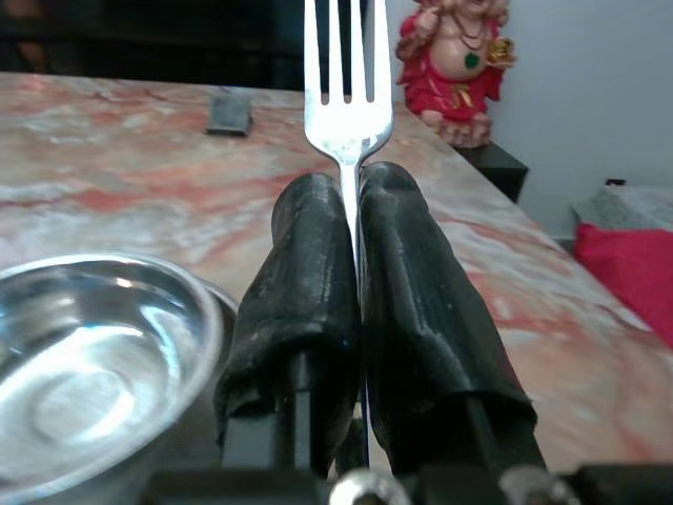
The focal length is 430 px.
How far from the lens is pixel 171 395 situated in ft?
0.664

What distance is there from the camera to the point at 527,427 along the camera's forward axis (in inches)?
2.66

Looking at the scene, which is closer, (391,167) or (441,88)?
(391,167)

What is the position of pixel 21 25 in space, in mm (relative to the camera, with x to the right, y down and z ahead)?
(-722, -503, 963)

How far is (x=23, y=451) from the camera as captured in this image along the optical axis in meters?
0.190

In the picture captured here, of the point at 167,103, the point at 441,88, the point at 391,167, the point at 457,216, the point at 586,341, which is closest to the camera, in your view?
the point at 391,167

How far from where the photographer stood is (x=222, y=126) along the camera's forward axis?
579 millimetres

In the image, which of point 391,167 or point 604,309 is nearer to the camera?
point 391,167

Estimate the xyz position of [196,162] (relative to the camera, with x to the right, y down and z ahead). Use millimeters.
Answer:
(-166, -98, 497)

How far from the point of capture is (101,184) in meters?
0.428

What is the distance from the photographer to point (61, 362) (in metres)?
0.226

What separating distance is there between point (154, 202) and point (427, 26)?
0.869m

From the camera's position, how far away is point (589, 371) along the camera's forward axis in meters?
0.282

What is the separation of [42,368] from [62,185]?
10.26 inches

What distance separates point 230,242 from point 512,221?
0.302m

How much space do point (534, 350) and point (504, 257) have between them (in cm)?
12.0

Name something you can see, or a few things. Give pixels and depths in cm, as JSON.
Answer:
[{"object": "fork", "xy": [349, 126], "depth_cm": 10.6}]

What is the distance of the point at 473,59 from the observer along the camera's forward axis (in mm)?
1068
